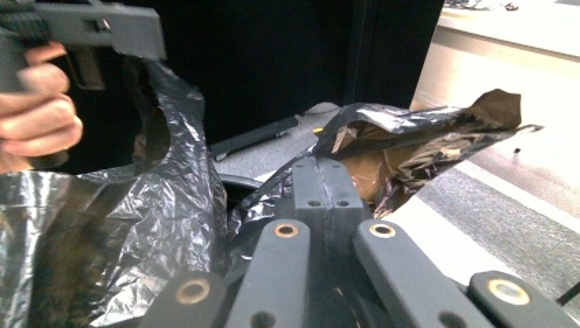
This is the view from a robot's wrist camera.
<question>What's the extra depth of pixel (298, 90) beyond pixel (475, 23) in centimetres? Round it. Digits only.</question>
<answer>35</answer>
<question>What's the extra depth of pixel (267, 145) beyond pixel (341, 196) in centimetres? Round it. Digits only.</question>
<answer>171</answer>
<question>What's the extra depth of pixel (542, 62) beyond pixel (471, 272) in centimetres? Round it. Digits only.</question>
<answer>76</answer>
<question>i need the depth for pixel (517, 157)
Measure in centimetres. Round it. Digits only.</question>
<answer>170</answer>
<question>Pixel (517, 157) is how far from pixel (475, 23) in centimetres? Round it. Digits only.</question>
<answer>84</answer>
